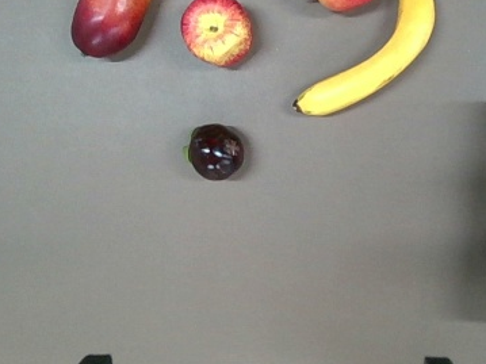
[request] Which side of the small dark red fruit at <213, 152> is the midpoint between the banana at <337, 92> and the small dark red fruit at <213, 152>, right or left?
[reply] right
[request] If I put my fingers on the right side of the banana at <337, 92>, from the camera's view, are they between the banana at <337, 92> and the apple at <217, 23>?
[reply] no
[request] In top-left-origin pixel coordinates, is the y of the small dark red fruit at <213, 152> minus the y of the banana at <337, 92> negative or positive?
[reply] positive
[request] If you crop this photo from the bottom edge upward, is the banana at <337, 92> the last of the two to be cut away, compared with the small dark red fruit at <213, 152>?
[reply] yes
